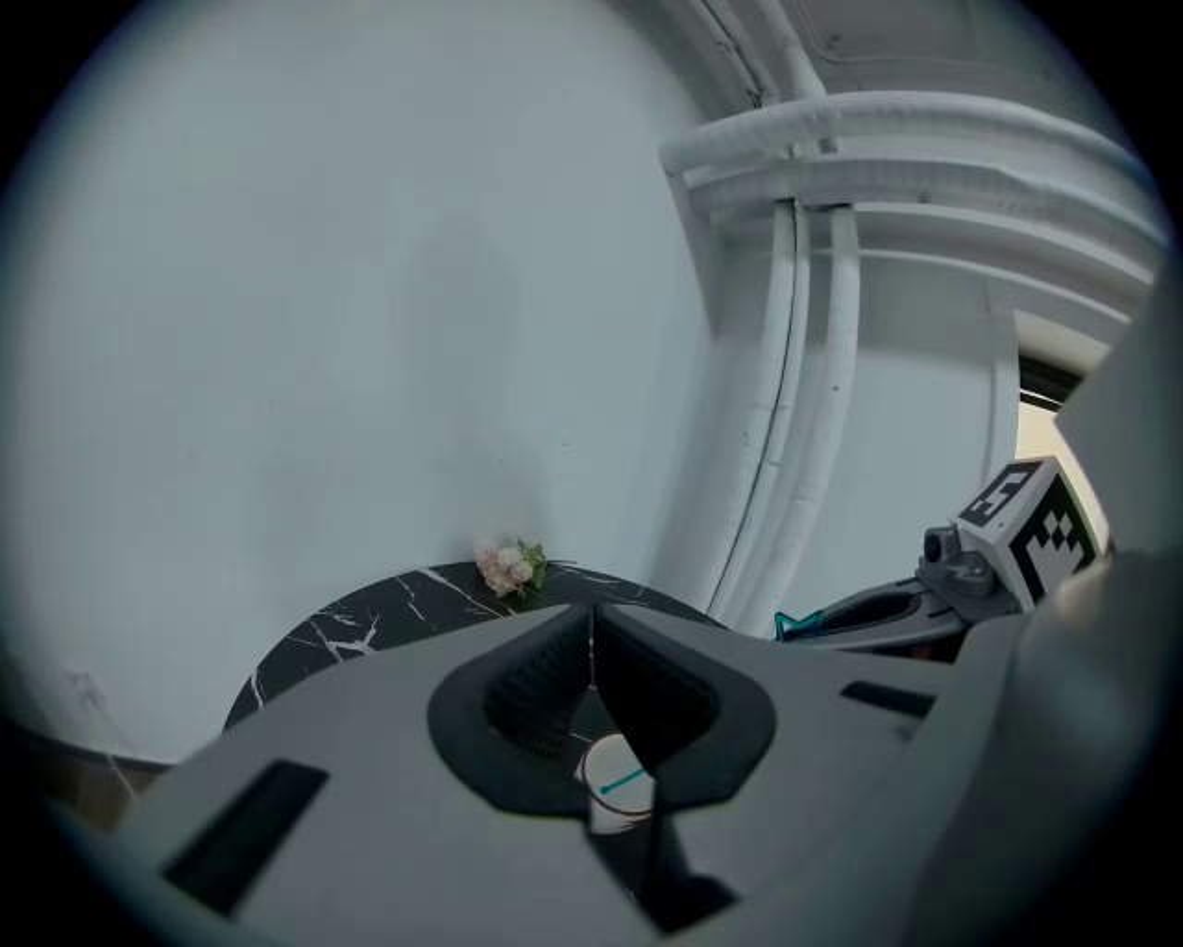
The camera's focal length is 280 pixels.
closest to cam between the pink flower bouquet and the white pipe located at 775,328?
pink flower bouquet
